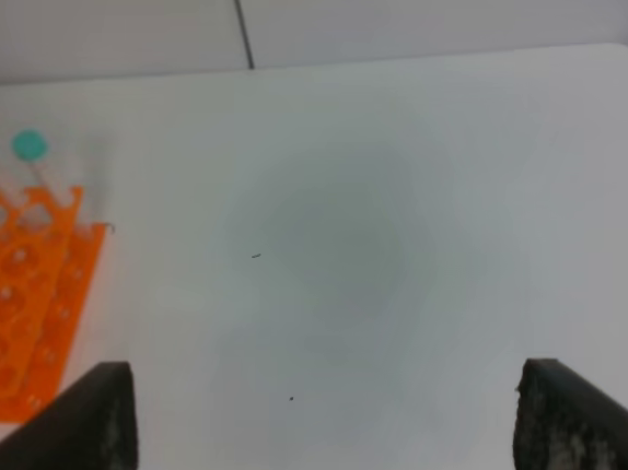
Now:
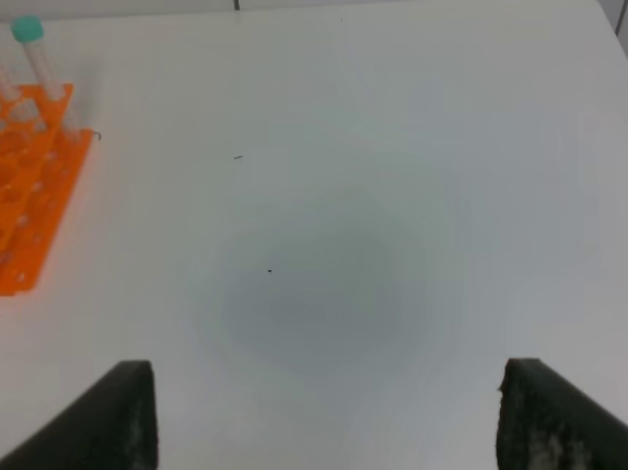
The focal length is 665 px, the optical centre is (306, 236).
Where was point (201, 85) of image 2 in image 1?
[216, 161]
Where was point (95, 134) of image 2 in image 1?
[108, 227]
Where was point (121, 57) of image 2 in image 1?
[132, 125]
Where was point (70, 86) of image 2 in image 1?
[79, 190]
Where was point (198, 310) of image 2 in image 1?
[217, 441]
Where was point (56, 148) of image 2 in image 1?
[67, 252]
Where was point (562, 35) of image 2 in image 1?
[598, 97]
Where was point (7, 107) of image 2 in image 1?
[15, 214]
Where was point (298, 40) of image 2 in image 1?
[315, 104]
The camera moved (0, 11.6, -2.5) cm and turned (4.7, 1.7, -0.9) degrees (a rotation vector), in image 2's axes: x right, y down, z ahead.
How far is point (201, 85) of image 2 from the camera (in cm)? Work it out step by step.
Same point in image 1: (216, 161)
Lens distortion: small
Corrected for the turn = (216, 161) rotated by (-4.7, -1.7, 0.9) degrees = (197, 214)
Parallax in y = 214 - 85 = 129 px
Pixels from centre = 214 - 236 = -22 px
Depth = (focal length * move down - pixels from centre * move ahead) / parallax = (665 * 11.6 - (-22) * (-2.5)) / 129 = (7714 - 55) / 129 = 7659 / 129 = 59.4 cm
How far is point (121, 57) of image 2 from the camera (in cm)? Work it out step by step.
Same point in image 1: (132, 125)
Lens distortion: small
Corrected for the turn = (132, 125) rotated by (-4.7, -1.7, 0.9) degrees = (114, 177)
Parallax in y = 177 - 57 = 120 px
Pixels from centre = 177 - 236 = -59 px
Depth = (focal length * move down - pixels from centre * move ahead) / parallax = (665 * 11.6 - (-59) * (-2.5)) / 120 = (7714 - 147.5) / 120 = 7566.5 / 120 = 63.1 cm
